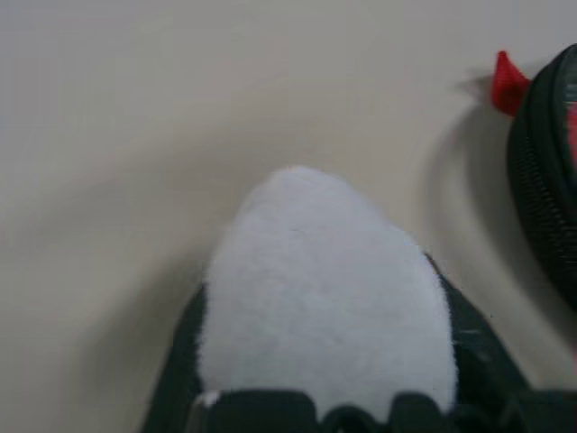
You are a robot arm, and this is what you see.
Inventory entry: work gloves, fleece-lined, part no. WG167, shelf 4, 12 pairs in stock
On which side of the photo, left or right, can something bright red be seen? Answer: The right side
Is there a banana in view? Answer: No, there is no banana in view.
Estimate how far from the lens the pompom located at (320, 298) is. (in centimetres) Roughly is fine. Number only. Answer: 6
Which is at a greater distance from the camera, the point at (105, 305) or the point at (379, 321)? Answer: point at (105, 305)
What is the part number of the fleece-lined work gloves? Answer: WG167
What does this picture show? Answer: A white, fuzzy object sits in front of dark gripper parts above a plain pale surface, with part of a dark rounded item with a red tab at the right edge.
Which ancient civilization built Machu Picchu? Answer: The Inca
